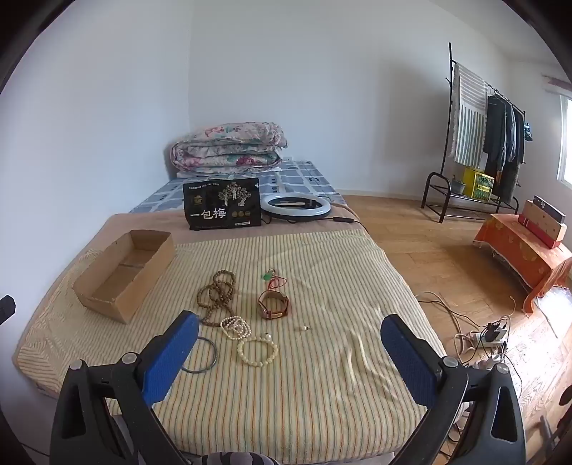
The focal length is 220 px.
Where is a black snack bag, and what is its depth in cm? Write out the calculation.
Location: (215, 204)
Opposite edges: (220, 179), (223, 228)
Apparent span = √((223 − 220)² + (228 − 179)²) = 49 px
Actual span ≈ 14.8 cm
Distance = focal length × actual span / apparent span = 220 × 14.8 / 49 = 66.4 cm
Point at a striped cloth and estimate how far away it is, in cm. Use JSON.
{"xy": [332, 397], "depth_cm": 25.0}
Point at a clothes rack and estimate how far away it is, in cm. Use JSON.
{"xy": [443, 189], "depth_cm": 158.0}
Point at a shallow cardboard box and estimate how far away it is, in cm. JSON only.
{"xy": [114, 286], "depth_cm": 39.9}
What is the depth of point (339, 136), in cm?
167.1
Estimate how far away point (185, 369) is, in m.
0.273
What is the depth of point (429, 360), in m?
0.062
